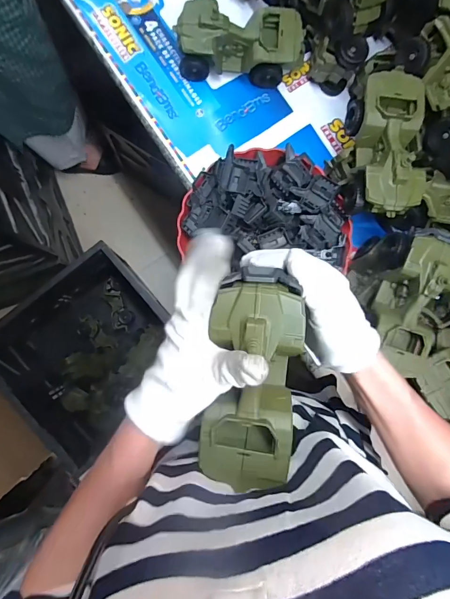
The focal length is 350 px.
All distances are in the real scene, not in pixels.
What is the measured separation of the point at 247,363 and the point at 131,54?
547 mm

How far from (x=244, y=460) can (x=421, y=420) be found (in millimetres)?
168

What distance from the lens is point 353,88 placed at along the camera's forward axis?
56.2 centimetres

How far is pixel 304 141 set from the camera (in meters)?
0.58

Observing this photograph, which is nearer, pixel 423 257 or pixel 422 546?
pixel 422 546

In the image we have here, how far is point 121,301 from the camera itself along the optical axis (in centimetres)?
113.7

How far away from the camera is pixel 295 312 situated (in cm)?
28.9

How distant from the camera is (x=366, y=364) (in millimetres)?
323

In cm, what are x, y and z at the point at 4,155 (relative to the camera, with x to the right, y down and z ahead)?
(-49.6, -32.3, 78.7)

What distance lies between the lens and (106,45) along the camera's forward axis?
0.55 metres

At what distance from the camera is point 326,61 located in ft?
1.70

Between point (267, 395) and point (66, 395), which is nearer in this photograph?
point (267, 395)

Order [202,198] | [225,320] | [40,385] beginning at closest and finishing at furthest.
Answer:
1. [225,320]
2. [202,198]
3. [40,385]

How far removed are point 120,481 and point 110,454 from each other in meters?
0.02

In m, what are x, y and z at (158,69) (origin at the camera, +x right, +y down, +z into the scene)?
(-0.104, -0.360, 0.553)

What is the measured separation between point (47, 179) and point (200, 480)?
1.07 m

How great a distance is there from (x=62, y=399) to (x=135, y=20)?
0.96 metres

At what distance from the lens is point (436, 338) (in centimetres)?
51.0

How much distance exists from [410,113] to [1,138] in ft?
2.71

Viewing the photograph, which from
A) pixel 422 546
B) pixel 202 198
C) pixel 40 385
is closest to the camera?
pixel 422 546

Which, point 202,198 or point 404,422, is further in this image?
point 202,198

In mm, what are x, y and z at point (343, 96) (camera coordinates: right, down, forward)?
(191, -328, 575)

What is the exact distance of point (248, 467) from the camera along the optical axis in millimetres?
301
